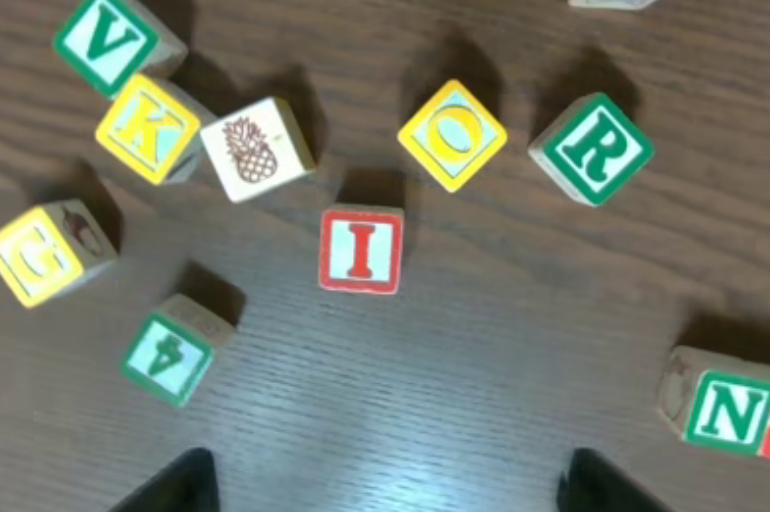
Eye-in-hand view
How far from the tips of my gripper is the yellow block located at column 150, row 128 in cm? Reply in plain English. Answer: My estimate: 18.2 cm.
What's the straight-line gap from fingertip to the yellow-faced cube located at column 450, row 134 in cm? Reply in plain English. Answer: The yellow-faced cube located at column 450, row 134 is 15.7 cm away.
